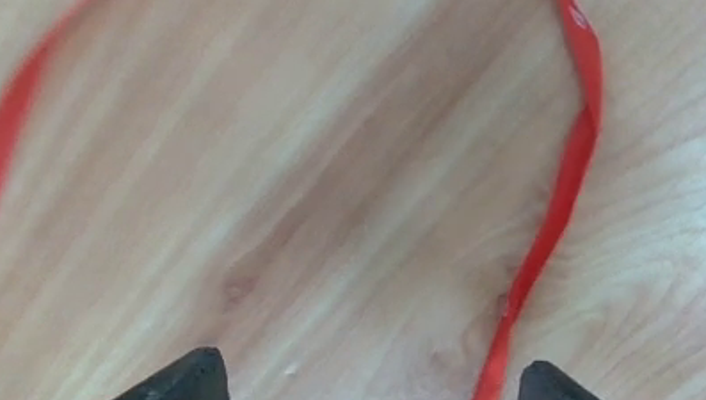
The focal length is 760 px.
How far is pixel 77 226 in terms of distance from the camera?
216mm

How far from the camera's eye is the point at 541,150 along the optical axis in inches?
7.09

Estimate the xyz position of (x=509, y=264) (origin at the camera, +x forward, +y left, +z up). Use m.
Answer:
(0.184, -0.038, -0.016)

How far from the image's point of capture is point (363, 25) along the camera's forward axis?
0.190 metres

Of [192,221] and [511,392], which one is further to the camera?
[192,221]

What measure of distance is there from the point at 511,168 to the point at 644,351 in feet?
0.179

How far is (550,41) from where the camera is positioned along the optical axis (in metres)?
0.178

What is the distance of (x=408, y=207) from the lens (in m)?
0.190

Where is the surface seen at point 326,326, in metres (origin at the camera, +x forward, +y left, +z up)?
(0.198, 0.007, -0.033)

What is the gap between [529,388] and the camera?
120 millimetres

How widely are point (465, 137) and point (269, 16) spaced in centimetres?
5.8

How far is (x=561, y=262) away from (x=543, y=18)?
57 mm

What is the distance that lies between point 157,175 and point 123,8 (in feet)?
0.143

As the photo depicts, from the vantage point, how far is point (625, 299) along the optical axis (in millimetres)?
177

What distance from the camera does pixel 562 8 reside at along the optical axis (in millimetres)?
176

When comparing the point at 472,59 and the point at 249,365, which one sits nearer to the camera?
the point at 472,59

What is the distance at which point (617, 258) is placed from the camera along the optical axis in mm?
177

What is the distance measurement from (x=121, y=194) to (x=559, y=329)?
4.77 inches

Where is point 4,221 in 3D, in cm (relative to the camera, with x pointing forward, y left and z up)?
(22.3, 9.9, -0.7)

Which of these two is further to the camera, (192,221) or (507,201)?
(192,221)

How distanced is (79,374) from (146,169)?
0.064 metres
